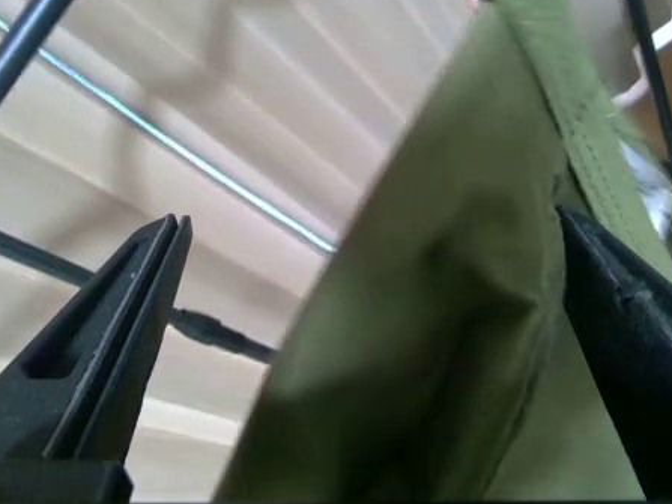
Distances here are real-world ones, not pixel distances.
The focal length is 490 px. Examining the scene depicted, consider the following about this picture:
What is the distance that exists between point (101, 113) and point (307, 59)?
30.8 cm

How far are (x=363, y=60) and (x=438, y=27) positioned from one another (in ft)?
0.478

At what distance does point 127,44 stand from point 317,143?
344mm

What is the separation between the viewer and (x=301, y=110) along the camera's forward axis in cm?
79.5

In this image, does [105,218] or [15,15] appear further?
[105,218]

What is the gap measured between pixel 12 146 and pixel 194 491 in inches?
31.59

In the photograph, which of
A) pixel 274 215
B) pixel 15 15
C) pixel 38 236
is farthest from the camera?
pixel 274 215

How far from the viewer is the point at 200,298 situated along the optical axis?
0.853 m

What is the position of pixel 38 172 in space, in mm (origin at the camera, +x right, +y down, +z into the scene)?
(-393, -106, 646)

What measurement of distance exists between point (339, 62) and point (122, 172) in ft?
1.247

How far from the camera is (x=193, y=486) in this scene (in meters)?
1.068

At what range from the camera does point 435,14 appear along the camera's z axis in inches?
33.12

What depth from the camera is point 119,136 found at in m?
0.646

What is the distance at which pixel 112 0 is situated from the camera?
0.595 m

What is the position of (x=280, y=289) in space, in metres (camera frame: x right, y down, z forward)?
(-0.110, 0.074, 0.997)

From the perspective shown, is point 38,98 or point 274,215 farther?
point 274,215

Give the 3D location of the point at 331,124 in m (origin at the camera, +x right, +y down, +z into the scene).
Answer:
(-0.006, -0.216, 0.829)

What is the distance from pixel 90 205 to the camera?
2.304 ft

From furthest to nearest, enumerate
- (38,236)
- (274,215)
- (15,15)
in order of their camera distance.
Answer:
(274,215)
(38,236)
(15,15)

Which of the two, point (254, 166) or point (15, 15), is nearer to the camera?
point (15, 15)

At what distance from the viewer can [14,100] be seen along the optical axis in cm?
58.2

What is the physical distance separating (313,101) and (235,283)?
1.172ft

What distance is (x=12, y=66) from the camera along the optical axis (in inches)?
14.39
